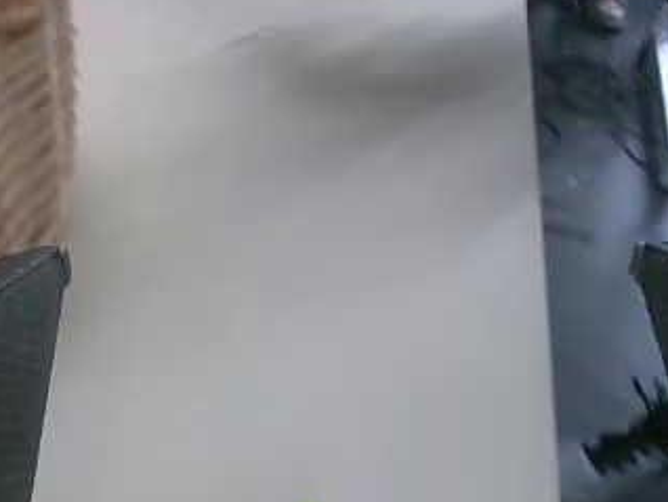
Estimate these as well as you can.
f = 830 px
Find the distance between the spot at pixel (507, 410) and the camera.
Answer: 255 mm
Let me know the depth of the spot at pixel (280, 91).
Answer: 368 mm
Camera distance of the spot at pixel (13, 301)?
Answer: 81 mm
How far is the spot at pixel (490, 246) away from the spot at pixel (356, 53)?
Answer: 143 mm
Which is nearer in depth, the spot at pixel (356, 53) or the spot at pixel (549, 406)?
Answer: The spot at pixel (549, 406)
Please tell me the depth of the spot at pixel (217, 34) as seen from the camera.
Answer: 401 mm
